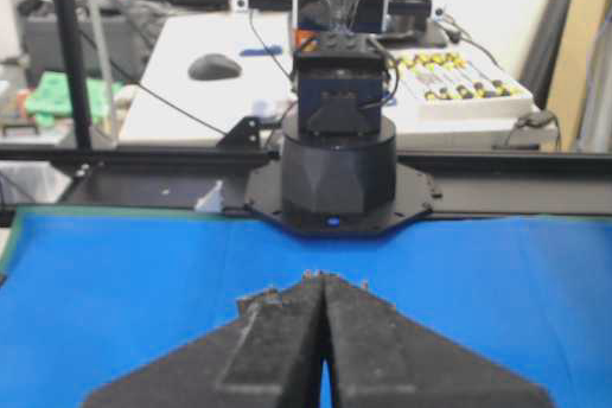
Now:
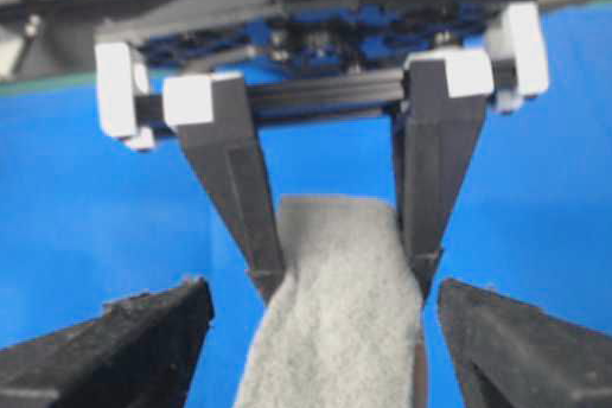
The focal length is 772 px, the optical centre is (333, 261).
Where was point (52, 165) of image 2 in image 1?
[86, 267]
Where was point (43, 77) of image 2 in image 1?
[87, 205]
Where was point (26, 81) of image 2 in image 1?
[73, 205]
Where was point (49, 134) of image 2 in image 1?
[86, 246]
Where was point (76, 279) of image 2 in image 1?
[95, 349]
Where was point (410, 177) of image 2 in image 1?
moved
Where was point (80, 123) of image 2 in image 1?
[113, 242]
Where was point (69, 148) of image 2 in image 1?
[102, 258]
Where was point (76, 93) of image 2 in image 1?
[113, 220]
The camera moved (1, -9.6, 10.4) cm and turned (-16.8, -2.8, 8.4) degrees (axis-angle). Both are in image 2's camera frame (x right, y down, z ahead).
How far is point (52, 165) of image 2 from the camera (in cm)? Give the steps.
Match in image 1: (86, 267)
Lens distortion: small
Corrected for the turn = (86, 267) rotated by (16.8, 2.8, -8.4) degrees = (106, 72)
Shift in y = 72 - 165 = -93 px
Pixels from centre = 72 - 261 = -189 px
Depth = (focal length * move down - pixels from centre * move ahead) / shift = (772 * (-9.6) - (-189) * 10.4) / (-93) = (-7411.2 - (-1965.6)) / (-93) = -5445.6 / (-93) = 58.6 cm
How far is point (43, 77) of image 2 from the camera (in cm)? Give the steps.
Match in image 1: (87, 205)
Lens distortion: small
Corrected for the turn = (87, 205) rotated by (16.8, 2.8, -8.4) degrees = (92, 6)
Shift in y = 6 - 77 = -71 px
Pixels from centre = 6 - 261 = -255 px
Depth = (focal length * move down - pixels from centre * move ahead) / shift = (772 * (-9.6) - (-255) * 10.4) / (-71) = (-7411.2 - (-2652)) / (-71) = -4759.2 / (-71) = 67.0 cm
